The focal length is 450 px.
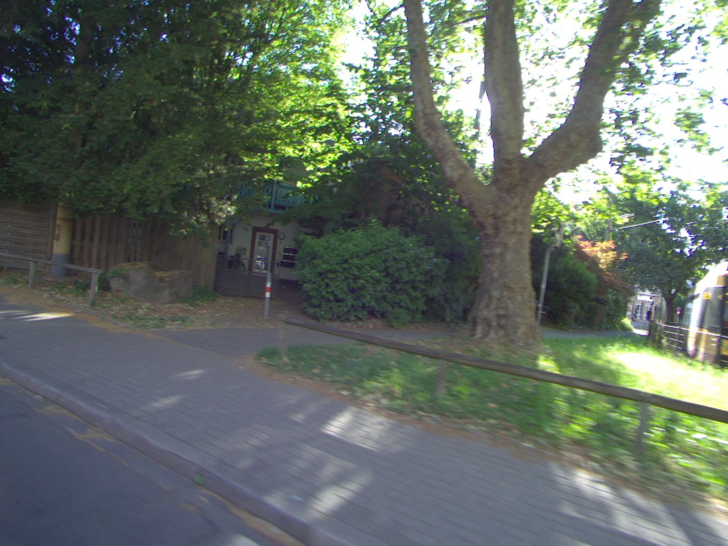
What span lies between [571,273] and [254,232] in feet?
50.6

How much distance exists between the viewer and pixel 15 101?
9377 millimetres

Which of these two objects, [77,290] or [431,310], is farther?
[431,310]

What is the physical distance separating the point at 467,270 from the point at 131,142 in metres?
9.62

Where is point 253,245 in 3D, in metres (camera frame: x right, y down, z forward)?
(-5.41, -1.28, 22.46)

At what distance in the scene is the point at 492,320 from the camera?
9.46 metres

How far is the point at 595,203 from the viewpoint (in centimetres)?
1193

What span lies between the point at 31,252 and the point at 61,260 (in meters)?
1.33

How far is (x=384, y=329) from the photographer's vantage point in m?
10.5

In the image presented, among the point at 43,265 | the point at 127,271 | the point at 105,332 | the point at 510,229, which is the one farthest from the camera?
the point at 43,265

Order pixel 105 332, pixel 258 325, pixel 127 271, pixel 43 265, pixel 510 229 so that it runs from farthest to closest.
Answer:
1. pixel 43 265
2. pixel 127 271
3. pixel 510 229
4. pixel 258 325
5. pixel 105 332

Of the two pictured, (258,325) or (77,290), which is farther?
(77,290)

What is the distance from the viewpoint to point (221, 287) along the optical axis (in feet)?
41.8

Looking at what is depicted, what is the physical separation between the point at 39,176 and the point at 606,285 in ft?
81.7

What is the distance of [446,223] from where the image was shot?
1418 cm

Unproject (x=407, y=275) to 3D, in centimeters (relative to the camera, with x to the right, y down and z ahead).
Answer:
(111, 6, 1110)

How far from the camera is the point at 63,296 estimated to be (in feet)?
30.1

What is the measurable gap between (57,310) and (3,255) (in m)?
4.95

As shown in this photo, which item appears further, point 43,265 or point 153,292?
point 43,265

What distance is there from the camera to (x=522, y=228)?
9.48 meters

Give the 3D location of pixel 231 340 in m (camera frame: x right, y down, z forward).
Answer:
(-2.03, 1.01, 7.02)

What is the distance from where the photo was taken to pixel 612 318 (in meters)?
27.3

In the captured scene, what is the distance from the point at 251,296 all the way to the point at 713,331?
1333 cm
